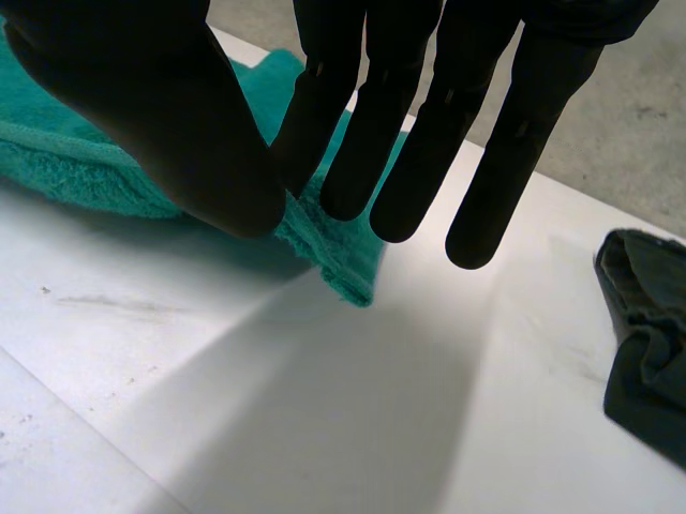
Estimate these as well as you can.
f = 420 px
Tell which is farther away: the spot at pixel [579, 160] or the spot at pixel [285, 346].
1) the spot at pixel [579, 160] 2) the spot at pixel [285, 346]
1)
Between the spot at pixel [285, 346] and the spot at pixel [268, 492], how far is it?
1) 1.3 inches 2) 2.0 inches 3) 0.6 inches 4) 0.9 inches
2)
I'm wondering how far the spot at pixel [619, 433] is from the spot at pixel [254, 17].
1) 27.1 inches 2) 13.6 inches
1)
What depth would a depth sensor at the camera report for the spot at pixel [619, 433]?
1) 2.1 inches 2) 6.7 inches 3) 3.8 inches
2)
